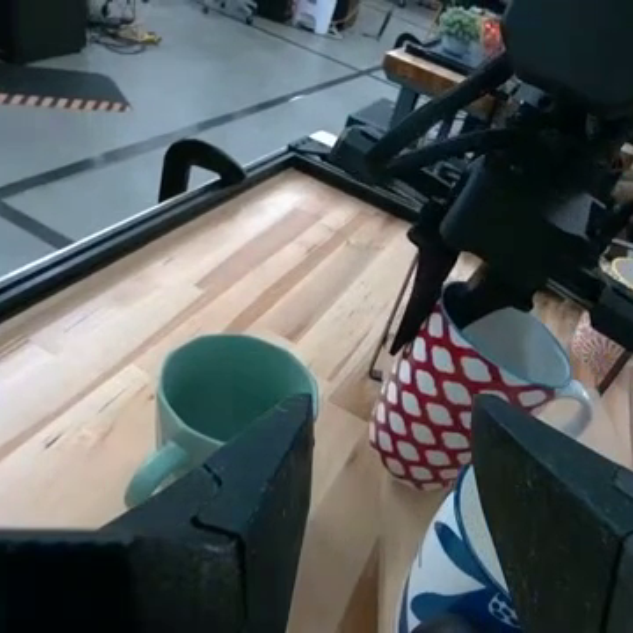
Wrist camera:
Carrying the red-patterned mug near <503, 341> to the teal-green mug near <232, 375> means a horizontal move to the left in the frame.
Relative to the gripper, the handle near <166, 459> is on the left.
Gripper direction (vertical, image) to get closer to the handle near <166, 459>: down.
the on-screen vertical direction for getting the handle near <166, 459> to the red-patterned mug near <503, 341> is up
